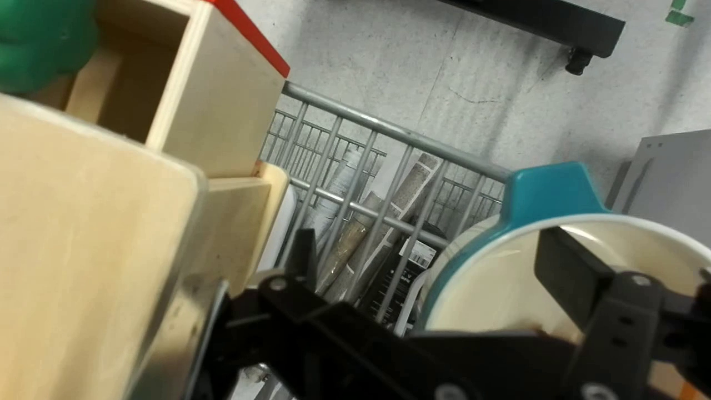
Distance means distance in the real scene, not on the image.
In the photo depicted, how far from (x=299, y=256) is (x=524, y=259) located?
4.04 inches

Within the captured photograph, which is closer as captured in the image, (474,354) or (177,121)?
(474,354)

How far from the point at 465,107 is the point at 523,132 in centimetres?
13.5

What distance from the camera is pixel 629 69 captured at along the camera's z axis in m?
0.850

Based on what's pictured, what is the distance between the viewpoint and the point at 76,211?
0.112 metres

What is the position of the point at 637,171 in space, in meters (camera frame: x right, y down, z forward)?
(0.536, -0.054, 0.771)

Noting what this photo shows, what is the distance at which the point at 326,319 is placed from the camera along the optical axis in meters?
0.092

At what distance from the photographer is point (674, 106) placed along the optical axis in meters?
0.843

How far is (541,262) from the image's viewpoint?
158 millimetres

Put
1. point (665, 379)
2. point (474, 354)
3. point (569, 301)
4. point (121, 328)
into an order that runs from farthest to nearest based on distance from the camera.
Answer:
point (665, 379) → point (569, 301) → point (121, 328) → point (474, 354)

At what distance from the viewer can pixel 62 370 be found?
114 millimetres

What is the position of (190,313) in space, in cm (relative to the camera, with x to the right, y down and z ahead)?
(-4.1, 2.8, 10.1)

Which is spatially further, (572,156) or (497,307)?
(572,156)

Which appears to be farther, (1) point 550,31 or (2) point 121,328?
(1) point 550,31

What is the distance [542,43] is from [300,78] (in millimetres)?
526

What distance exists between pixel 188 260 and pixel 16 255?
0.046m

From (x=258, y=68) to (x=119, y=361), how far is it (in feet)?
0.374

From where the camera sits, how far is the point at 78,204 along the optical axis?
0.112 m

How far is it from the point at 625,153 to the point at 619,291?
2.971ft

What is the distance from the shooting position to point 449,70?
2.905ft

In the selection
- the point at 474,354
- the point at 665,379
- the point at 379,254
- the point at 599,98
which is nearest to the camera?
the point at 474,354

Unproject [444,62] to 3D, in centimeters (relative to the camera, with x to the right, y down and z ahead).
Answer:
(19.6, -29.9, 88.6)

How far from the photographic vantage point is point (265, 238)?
0.211 m
